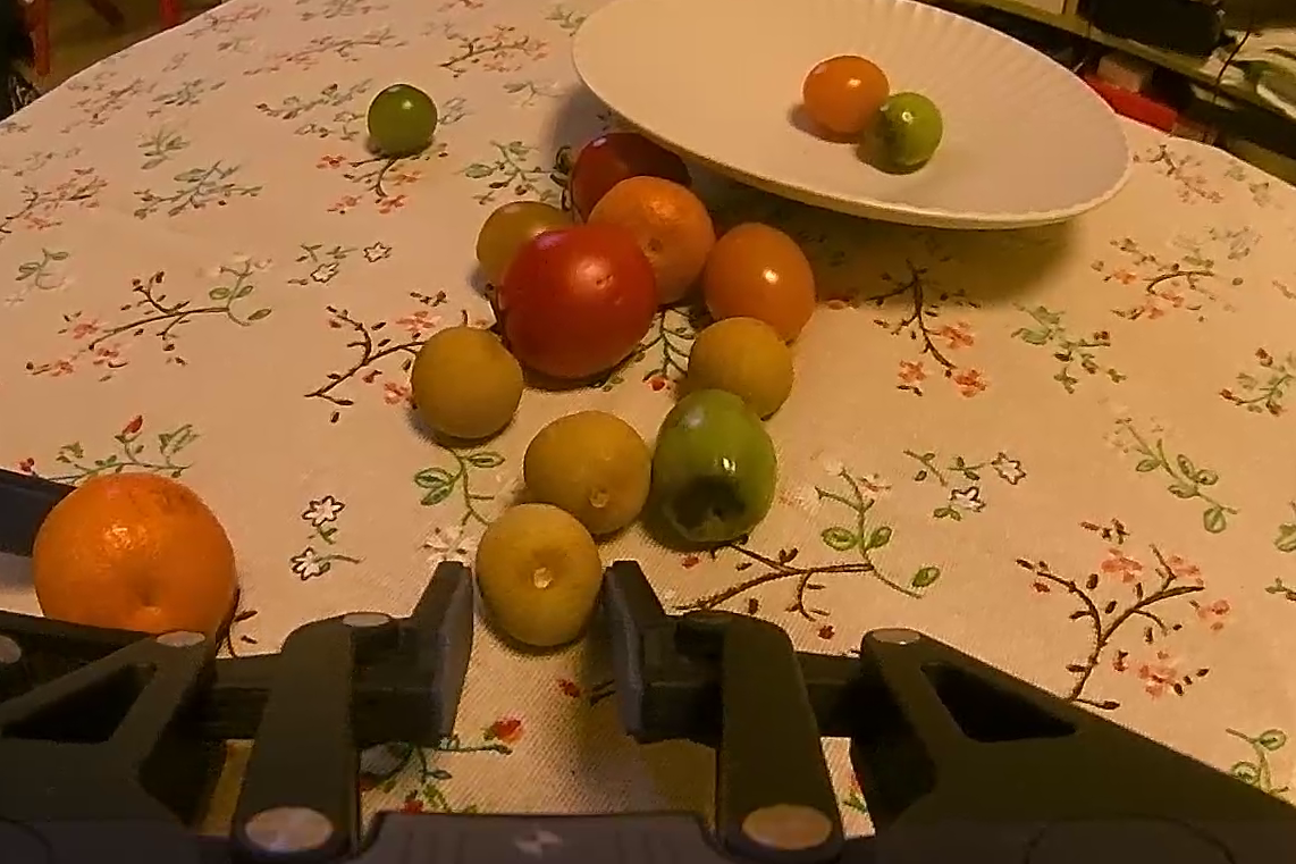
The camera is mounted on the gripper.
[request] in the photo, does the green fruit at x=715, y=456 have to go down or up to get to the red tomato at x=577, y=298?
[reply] up
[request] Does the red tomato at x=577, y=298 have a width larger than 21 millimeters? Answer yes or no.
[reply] Yes
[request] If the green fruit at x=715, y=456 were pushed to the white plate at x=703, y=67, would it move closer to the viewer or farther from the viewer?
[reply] farther
